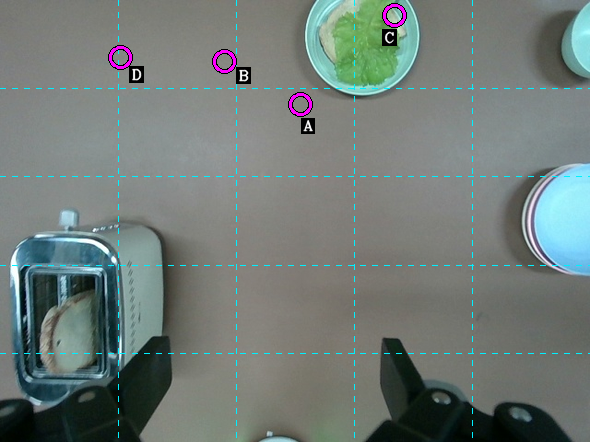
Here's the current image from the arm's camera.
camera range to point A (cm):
64.4
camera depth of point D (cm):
63.1
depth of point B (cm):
63.5
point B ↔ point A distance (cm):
15.6
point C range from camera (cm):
61.1
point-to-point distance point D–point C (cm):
48.7
